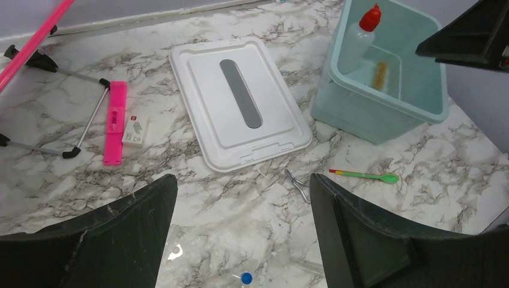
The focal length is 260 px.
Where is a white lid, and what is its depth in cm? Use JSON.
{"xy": [240, 114], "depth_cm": 49.0}
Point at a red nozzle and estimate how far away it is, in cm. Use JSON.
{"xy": [371, 20], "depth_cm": 50.5}
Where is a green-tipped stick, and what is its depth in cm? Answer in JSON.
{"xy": [362, 175], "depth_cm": 50.0}
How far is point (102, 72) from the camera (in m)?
0.482
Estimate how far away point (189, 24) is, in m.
0.585
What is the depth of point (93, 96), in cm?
45.7
